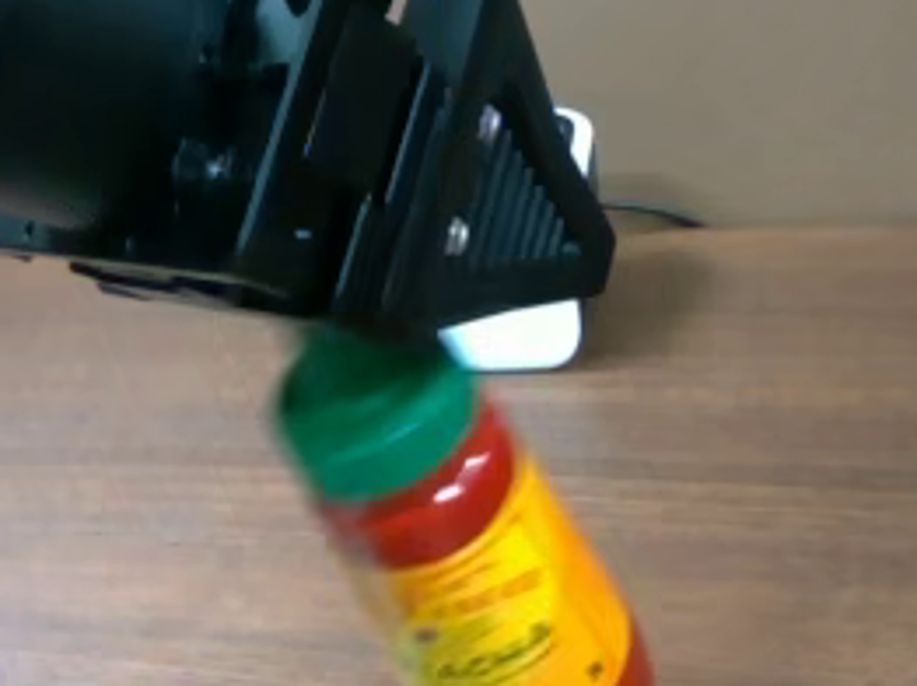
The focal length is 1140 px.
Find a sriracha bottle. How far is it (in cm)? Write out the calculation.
Pixel: (484, 582)
Edge pixels: (369, 613), (566, 514)
Span in the image = sqrt((566 - 369)^2 + (613 - 514)^2) = 220 px
Actual span ≈ 4.9 cm
Distance from the camera = focal length * actual span / span in the image = 1140 * 4.9 / 220 = 25.4 cm
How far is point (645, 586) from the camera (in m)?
0.385
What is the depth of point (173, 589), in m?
0.422
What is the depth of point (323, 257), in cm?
17.4
